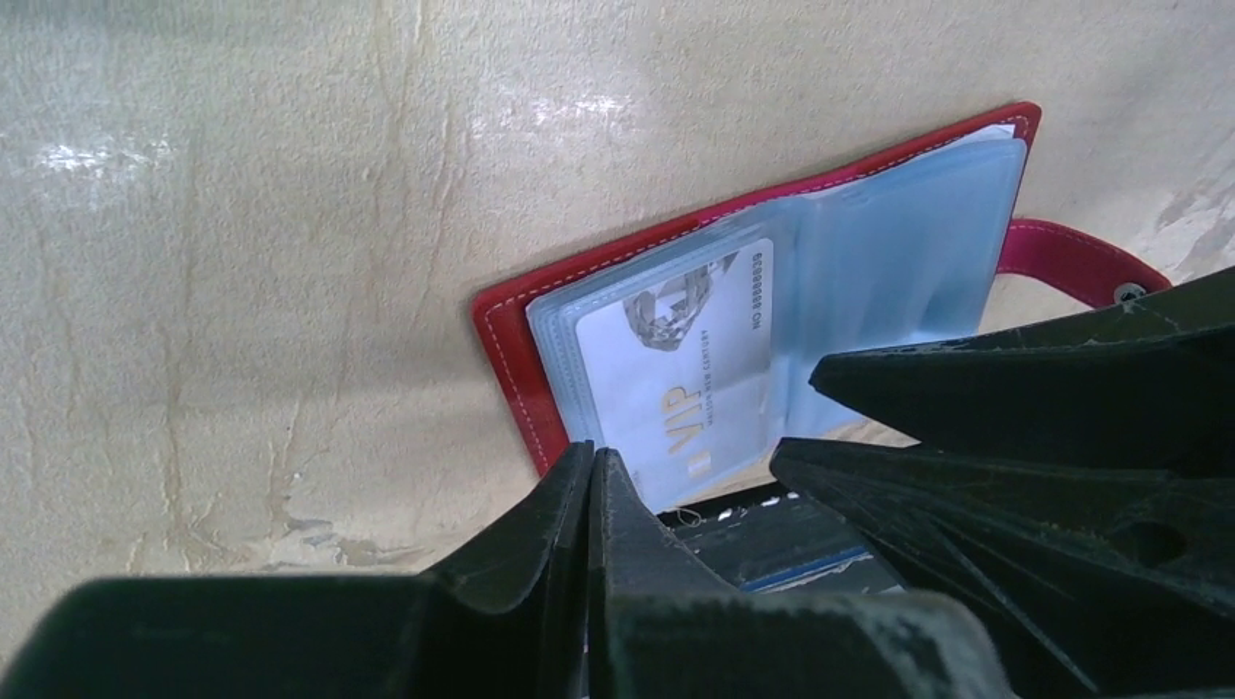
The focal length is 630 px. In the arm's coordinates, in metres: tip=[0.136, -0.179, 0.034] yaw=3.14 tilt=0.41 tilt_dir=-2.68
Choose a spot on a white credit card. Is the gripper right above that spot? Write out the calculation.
White credit card: at (675, 345)
Where the gripper would land: (569, 406)
Error right in the picture: about 0.028 m
Error up in the picture: about 0.013 m
Picture right, in the arm's axes = (cos(yaw), sin(yaw)) = (cos(3.14), sin(3.14)) = (-1.000, 0.002)
Picture up, in the arm's axes = (-sin(yaw), cos(yaw)) = (-0.002, -1.000)
Move = error right * picture right + error up * picture up = 0.028 * (-1.000, 0.002) + 0.013 * (-0.002, -1.000) = (-0.028, -0.013) m
New position = tip + move = (0.136, -0.179) + (-0.028, -0.013) = (0.108, -0.192) m
Distance to move = sqrt((-0.028)^2 + (-0.013)^2) = 0.031 m
Lined up (within 0.02 m)? 0.031 >= 0.02, so no
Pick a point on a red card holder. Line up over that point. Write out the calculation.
Red card holder: at (1056, 255)
Where the gripper would land: (569, 406)
Error right in the picture: about 0.160 m
Error up in the picture: about 0.016 m
Picture right, in the arm's axes = (cos(yaw), sin(yaw)) = (cos(3.14), sin(3.14)) = (-1.000, 0.002)
Picture up, in the arm's axes = (-sin(yaw), cos(yaw)) = (-0.002, -1.000)
Move = error right * picture right + error up * picture up = 0.160 * (-1.000, 0.002) + 0.016 * (-0.002, -1.000) = (-0.160, -0.016) m
New position = tip + move = (0.136, -0.179) + (-0.160, -0.016) = (-0.024, -0.195) m
Distance to move = sqrt((-0.160)^2 + (-0.016)^2) = 0.161 m
Already lined up (within 0.02 m)? 0.161 >= 0.02, so no
